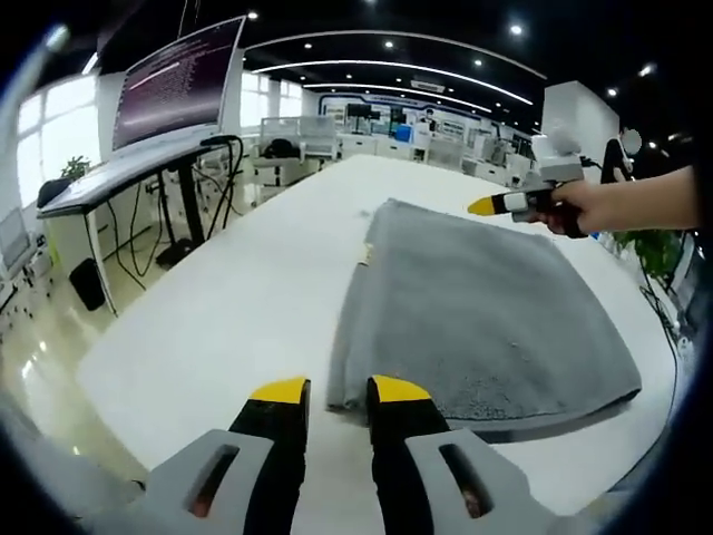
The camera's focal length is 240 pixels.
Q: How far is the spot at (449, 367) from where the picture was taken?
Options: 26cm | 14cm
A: 14cm
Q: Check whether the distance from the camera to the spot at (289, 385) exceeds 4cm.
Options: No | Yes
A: Yes
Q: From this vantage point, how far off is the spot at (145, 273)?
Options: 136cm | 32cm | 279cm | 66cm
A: 136cm
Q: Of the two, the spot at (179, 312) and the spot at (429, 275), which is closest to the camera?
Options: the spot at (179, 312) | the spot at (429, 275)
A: the spot at (179, 312)
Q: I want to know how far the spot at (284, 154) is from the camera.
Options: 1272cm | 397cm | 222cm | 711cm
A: 222cm
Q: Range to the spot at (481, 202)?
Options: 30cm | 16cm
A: 30cm
